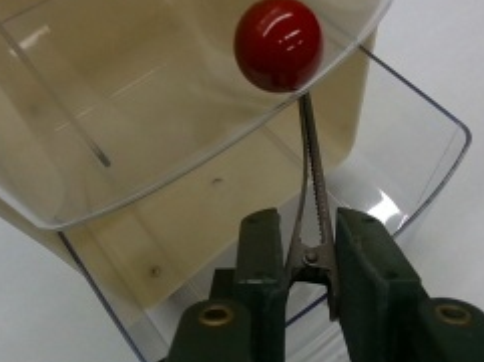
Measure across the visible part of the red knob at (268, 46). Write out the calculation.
Real size: about 1.7 cm
Opposite edges: (234, 51), (323, 39)
Size in the image = sqrt((323 - 234)^2 + (51 - 39)^2) = 90 px
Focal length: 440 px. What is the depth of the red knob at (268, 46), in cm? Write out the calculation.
Distance from the camera = focal length * real size / size in the image = 440 * 1.7 / 90 = 8.3 cm
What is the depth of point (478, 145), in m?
0.238
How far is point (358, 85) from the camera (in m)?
0.173
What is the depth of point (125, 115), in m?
0.233
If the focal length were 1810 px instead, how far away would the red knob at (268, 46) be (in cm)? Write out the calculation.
Distance from the camera = focal length * real size / size in the image = 1810 * 1.7 / 90 = 34.2 cm
